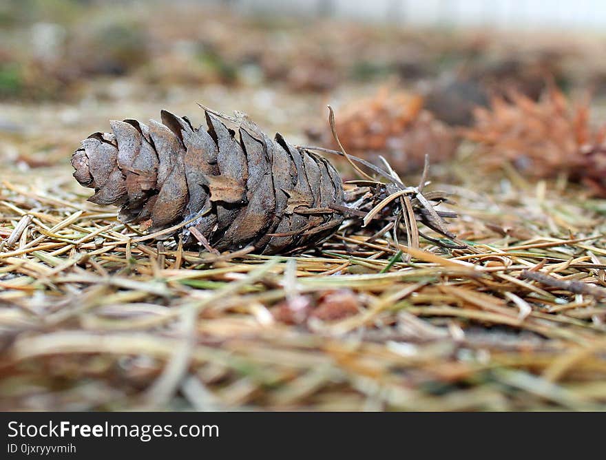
longest side of the conifer cone at (212, 184) (metres) ... 0.067
the conifer cone at (212, 184) measured width (metres) ... 0.031
the conifer cone at (212, 184) / the blurred orange pine cone at (394, 131) distance (metres) ... 0.125
